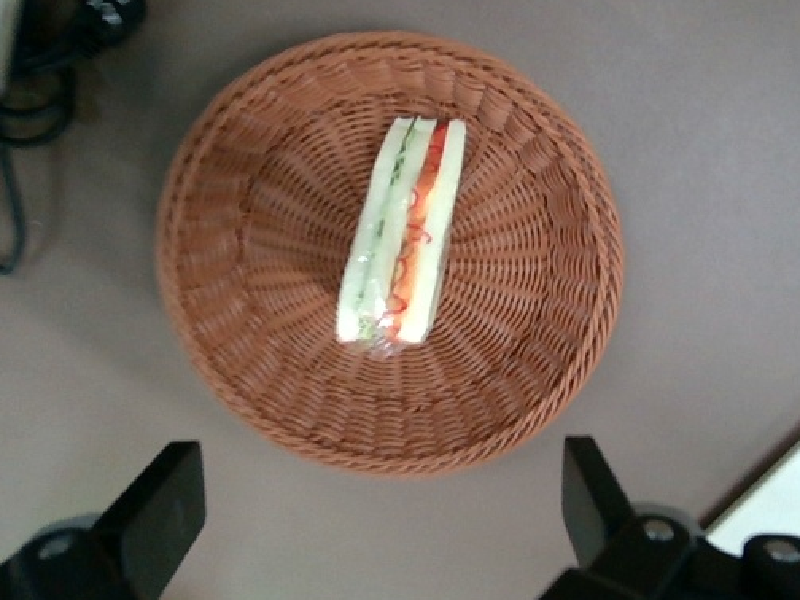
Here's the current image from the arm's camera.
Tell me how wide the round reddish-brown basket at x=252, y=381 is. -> 292 mm
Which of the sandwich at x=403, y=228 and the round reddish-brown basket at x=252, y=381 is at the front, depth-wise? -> The sandwich
